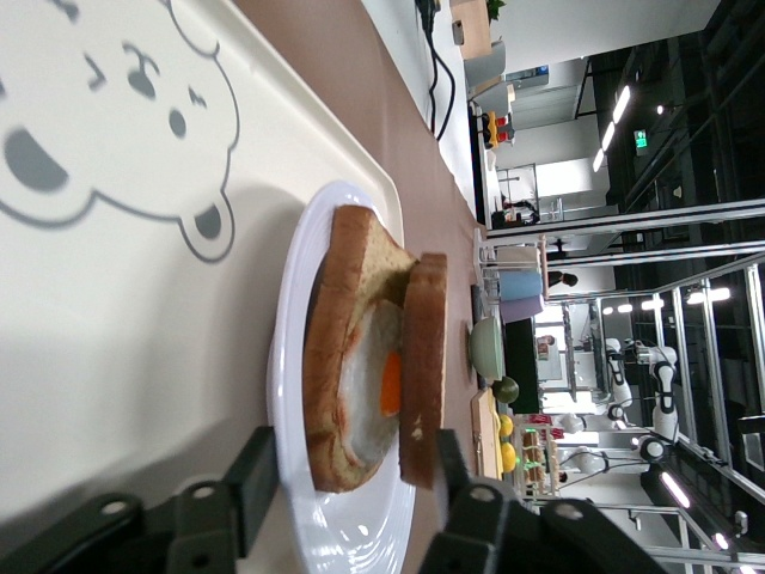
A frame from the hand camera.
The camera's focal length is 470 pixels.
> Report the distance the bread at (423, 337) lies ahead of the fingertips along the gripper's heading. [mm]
Still 48 millimeters.
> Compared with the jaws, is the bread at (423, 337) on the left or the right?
Right.
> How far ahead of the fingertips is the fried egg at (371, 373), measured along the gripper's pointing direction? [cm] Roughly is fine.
6 centimeters ahead.
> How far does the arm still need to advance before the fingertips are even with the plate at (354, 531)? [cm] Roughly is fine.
The plate at (354, 531): 7 centimeters.
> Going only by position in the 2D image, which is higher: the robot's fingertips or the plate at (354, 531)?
The robot's fingertips are higher in the 2D image.
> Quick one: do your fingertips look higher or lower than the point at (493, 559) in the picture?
In the picture, the fingertips appear higher than the point at (493, 559).
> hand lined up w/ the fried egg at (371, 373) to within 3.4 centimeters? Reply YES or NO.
YES
